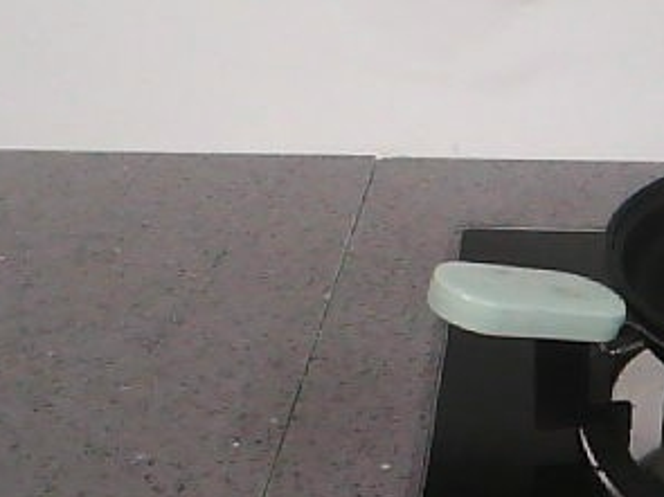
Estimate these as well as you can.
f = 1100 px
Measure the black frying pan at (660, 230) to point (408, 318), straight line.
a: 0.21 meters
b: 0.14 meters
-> b
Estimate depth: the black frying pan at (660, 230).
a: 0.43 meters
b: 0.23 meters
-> a
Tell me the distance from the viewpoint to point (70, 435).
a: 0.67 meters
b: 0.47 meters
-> b
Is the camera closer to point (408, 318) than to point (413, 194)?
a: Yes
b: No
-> a
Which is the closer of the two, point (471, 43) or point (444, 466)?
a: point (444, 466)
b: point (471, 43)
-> a
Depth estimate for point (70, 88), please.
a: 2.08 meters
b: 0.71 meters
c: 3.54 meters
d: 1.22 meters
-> b
